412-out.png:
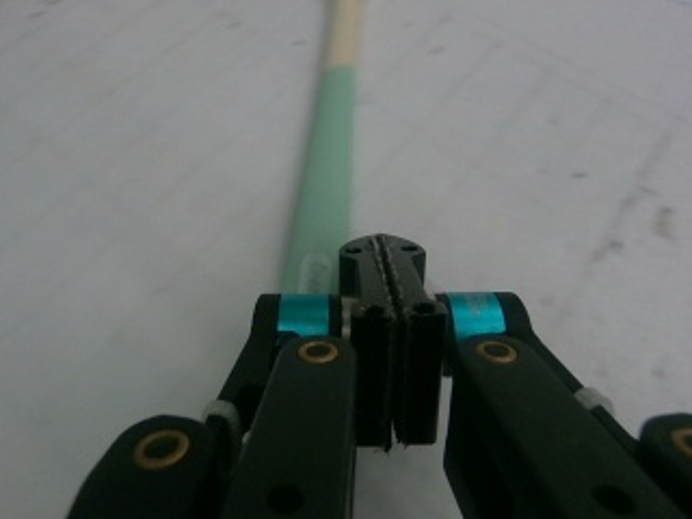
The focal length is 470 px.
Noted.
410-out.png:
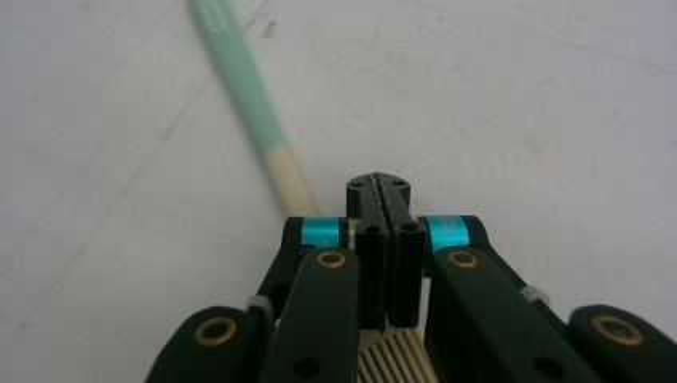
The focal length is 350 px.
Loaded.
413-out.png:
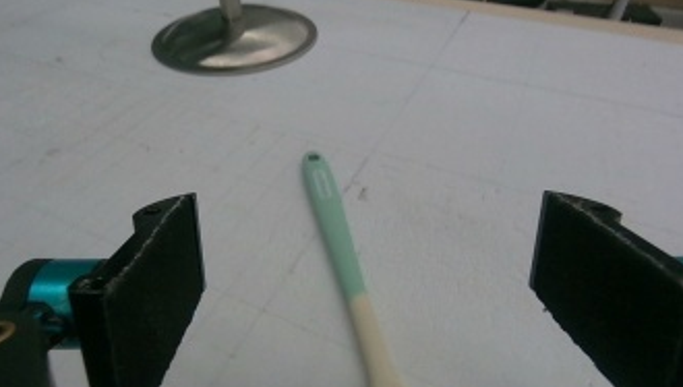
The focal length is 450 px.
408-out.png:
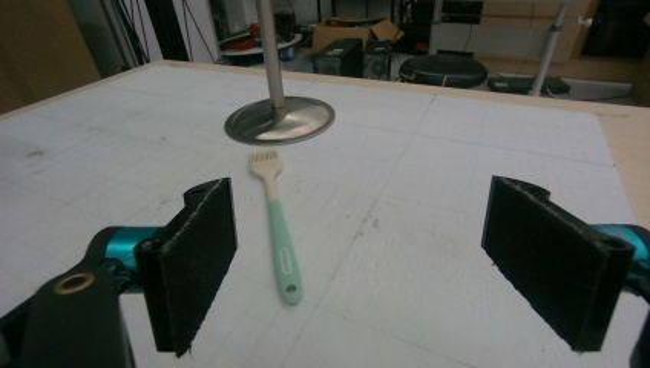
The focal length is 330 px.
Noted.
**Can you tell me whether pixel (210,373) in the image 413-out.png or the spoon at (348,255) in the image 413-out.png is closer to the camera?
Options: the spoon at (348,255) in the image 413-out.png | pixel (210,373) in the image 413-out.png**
pixel (210,373) in the image 413-out.png

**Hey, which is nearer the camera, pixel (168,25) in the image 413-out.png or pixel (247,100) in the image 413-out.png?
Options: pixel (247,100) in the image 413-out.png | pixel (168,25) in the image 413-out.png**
pixel (247,100) in the image 413-out.png

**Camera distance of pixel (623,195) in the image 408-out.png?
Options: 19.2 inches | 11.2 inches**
11.2 inches

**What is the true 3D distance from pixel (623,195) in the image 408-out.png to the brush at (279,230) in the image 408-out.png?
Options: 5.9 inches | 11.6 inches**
11.6 inches

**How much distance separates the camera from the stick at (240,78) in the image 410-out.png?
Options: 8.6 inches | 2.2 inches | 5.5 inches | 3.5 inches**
5.5 inches

